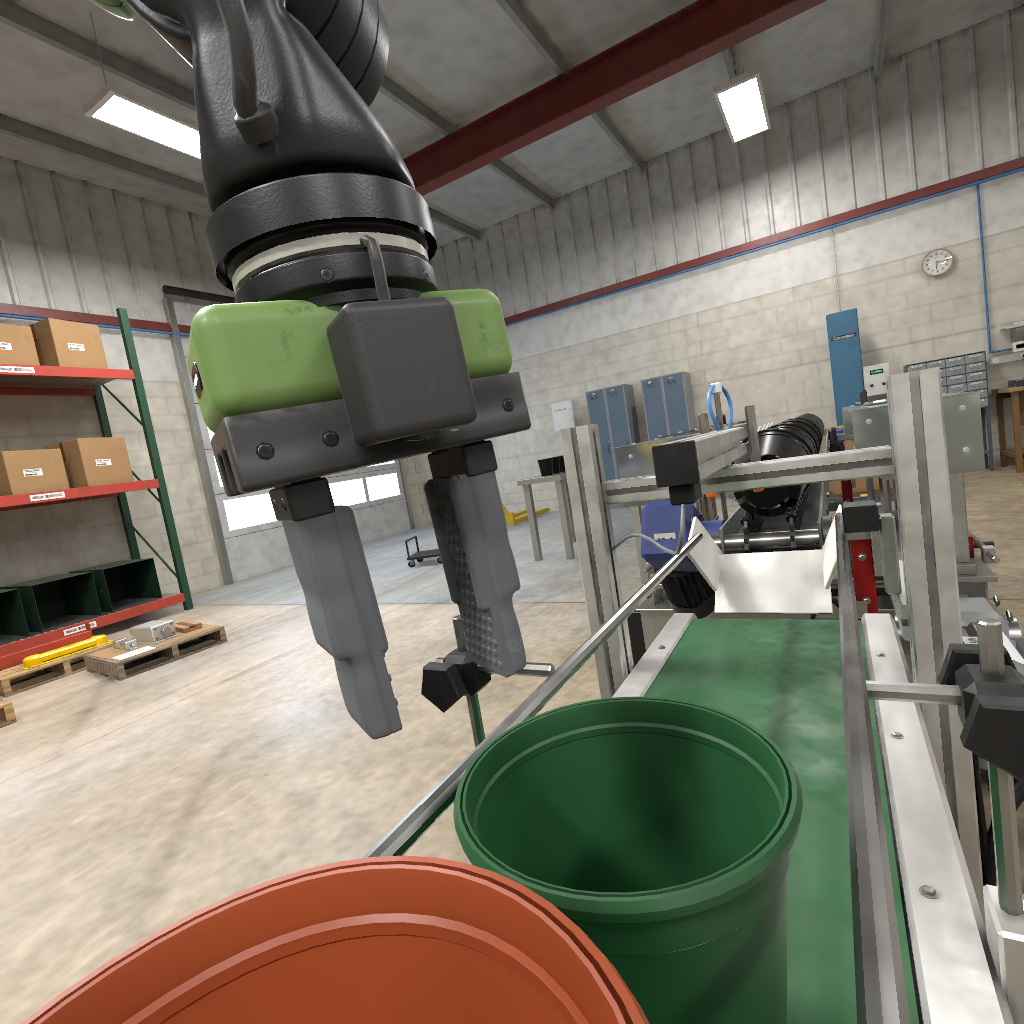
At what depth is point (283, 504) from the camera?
166mm

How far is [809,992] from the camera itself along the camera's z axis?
30.1 centimetres

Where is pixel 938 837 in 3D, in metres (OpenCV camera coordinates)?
(0.296, 0.226, 0.387)

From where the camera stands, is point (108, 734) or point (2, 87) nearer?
point (108, 734)

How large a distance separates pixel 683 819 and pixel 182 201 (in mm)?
8815

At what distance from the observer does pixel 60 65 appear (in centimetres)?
460.4

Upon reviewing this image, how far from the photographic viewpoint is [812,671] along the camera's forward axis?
664 mm

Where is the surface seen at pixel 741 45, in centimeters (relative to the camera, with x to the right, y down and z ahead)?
(235.8, -479.2, 573.5)

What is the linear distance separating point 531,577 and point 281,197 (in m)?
4.640

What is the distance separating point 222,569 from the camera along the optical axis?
23.405ft

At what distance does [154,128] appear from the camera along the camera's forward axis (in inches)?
178.17

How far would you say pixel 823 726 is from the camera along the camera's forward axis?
547mm

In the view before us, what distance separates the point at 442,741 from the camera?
2.162 metres

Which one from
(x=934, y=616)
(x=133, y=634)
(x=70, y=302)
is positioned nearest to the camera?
(x=934, y=616)

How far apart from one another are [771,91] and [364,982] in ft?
29.022

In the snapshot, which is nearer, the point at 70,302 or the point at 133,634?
the point at 133,634

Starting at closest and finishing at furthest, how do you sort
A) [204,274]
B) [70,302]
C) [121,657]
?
1. [121,657]
2. [70,302]
3. [204,274]

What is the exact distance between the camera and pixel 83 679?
3.855 metres

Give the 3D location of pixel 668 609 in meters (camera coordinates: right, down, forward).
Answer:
(0.484, 0.301, 1.725)

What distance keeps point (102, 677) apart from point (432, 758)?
3091 millimetres

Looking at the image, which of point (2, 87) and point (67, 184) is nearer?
point (2, 87)

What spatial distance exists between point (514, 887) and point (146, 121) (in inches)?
239.49

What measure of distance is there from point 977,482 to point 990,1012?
7.142 metres
